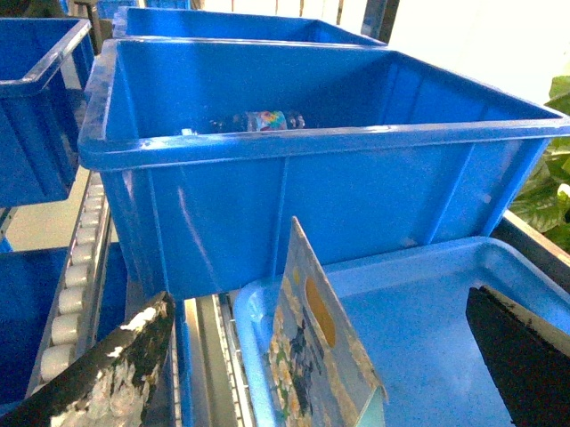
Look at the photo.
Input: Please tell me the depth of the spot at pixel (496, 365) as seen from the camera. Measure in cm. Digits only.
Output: 9.0
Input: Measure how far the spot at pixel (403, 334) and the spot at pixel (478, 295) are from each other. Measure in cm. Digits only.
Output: 27.9
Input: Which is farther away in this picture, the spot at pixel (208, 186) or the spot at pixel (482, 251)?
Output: spot at pixel (482, 251)
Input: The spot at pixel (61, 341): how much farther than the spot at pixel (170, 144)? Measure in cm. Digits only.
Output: 9.9
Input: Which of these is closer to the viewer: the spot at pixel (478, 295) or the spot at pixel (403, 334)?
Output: spot at pixel (478, 295)
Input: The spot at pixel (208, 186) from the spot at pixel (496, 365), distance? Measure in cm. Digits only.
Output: 22.0
